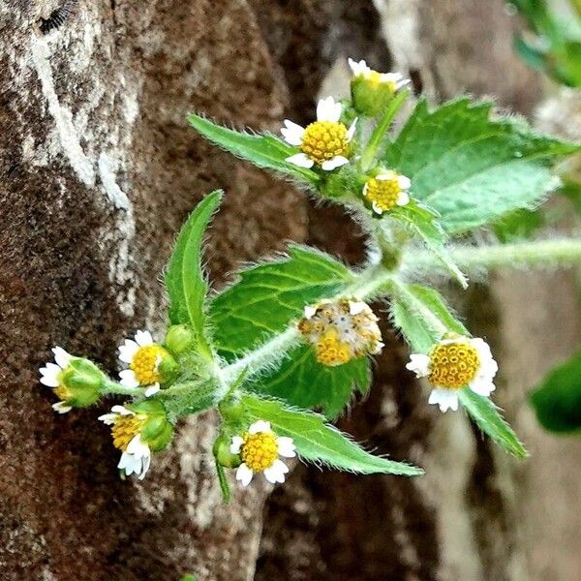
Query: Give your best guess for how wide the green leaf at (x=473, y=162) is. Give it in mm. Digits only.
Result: 11
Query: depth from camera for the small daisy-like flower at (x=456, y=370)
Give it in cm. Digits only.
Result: 9.3
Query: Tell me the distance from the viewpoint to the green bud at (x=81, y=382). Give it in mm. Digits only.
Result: 91
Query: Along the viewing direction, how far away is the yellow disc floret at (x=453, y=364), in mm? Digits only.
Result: 93
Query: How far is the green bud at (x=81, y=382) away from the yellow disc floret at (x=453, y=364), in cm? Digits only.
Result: 2.7
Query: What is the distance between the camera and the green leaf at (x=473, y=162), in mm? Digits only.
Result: 111
